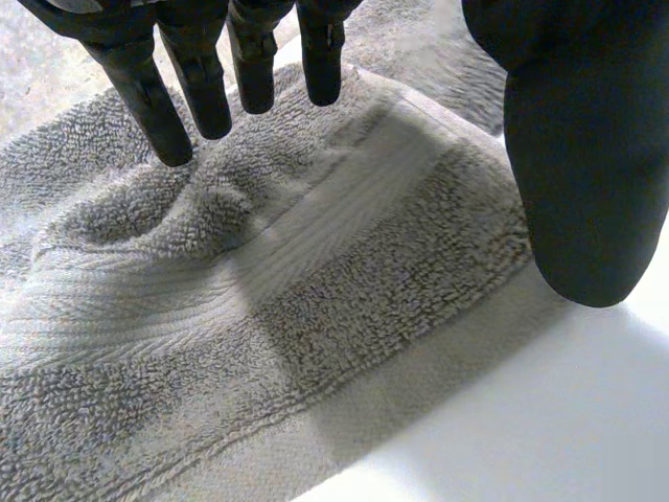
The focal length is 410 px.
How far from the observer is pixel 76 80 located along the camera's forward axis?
0.576 meters
